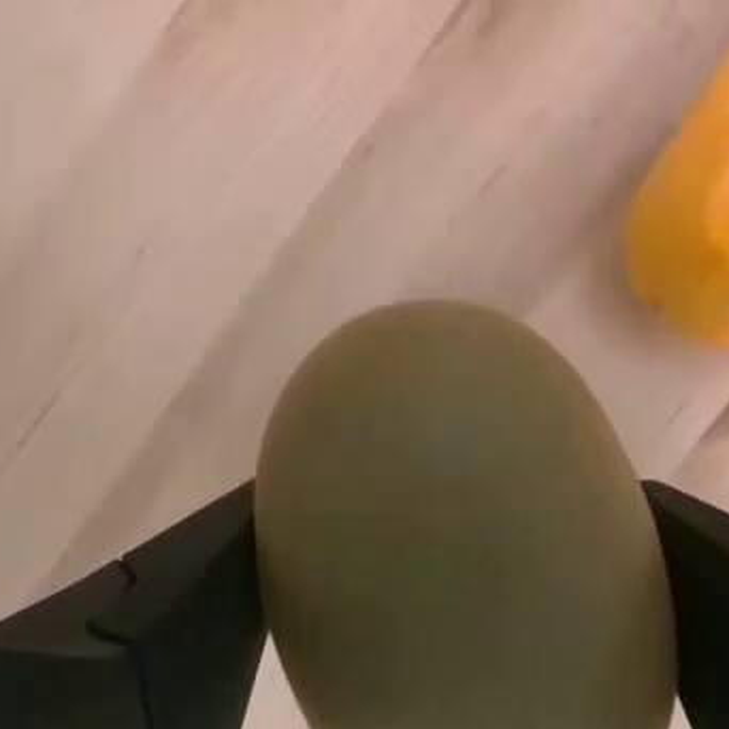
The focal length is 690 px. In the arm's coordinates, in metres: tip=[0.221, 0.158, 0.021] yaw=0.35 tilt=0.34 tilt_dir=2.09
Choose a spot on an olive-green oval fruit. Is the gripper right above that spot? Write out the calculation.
Olive-green oval fruit: at (463, 565)
Where the gripper would land: (469, 502)
Offset right in the image ~ -0.002 m
Offset up in the image ~ -0.002 m
Image right, in the arm's axes = (cos(yaw), sin(yaw)) = (cos(0.35), sin(0.35)) = (0.939, 0.343)
Image up, in the arm's axes = (-sin(yaw), cos(yaw)) = (-0.343, 0.939)
Move = offset right * image right + offset up * image up = -0.002 * (0.939, 0.343) + (-0.002) * (-0.343, 0.939) = (-0.001, -0.003) m
Target = tip + move = (0.221, 0.158) + (-0.001, -0.003) = (0.220, 0.155) m
Length of the move = sqrt((-0.001)**2 + (-0.003)**2) = 0.003 m
Lined up (within 0.02 m)? 0.003 < 0.02, so yes
